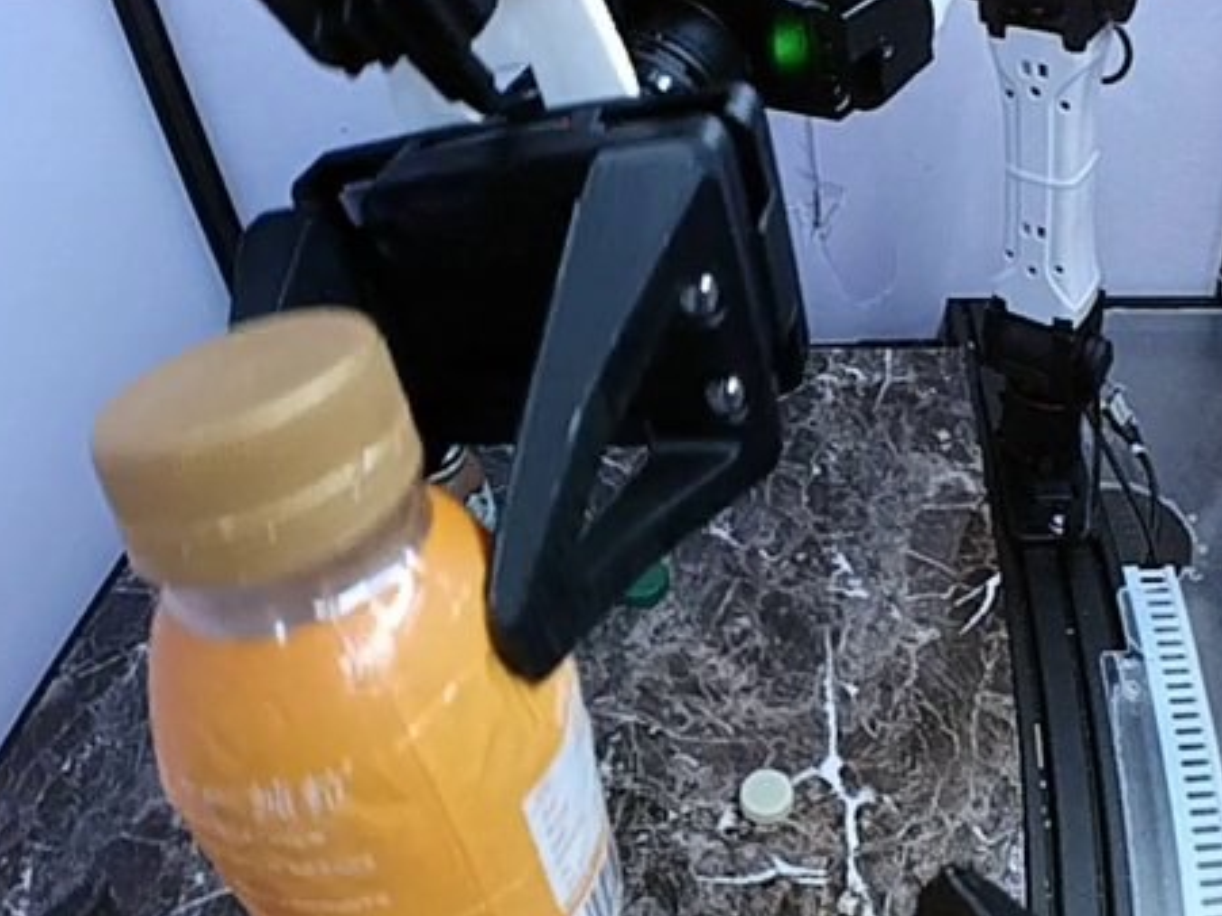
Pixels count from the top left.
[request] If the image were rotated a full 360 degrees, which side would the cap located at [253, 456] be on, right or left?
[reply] left
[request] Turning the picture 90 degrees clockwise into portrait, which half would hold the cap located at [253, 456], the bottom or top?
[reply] top
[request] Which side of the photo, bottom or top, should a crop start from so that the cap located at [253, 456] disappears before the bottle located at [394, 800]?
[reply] top
